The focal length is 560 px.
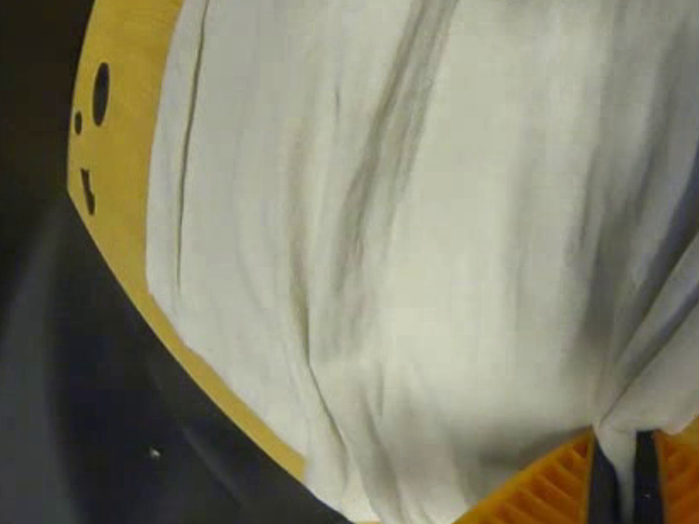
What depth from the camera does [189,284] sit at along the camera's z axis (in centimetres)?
30.0

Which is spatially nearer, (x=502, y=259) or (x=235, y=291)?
(x=502, y=259)

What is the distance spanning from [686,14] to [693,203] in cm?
5.4

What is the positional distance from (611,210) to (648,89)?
0.118ft

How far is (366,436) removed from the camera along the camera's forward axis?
0.199 metres

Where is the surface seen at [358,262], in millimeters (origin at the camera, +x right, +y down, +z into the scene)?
(3, 0, 178)

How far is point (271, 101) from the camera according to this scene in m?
0.214

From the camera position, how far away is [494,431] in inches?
6.41

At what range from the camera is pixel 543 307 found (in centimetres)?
14.2

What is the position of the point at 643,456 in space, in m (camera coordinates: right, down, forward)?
(0.065, 0.057, 0.112)

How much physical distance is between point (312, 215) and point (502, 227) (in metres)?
0.064

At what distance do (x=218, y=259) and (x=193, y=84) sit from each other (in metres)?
0.097

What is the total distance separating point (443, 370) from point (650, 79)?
117mm

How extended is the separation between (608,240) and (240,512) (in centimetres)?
54.4

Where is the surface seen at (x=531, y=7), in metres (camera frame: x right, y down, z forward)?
(0.043, -0.078, 0.127)

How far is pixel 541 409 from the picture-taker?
14.9 centimetres

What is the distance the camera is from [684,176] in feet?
0.349

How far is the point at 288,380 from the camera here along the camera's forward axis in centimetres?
24.2

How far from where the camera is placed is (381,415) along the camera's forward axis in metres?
0.194

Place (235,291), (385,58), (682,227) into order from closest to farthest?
(682,227)
(385,58)
(235,291)

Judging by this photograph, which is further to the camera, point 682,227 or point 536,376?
point 536,376

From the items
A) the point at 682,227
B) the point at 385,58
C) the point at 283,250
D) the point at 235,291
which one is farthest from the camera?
the point at 235,291

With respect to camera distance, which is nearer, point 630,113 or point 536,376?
point 630,113
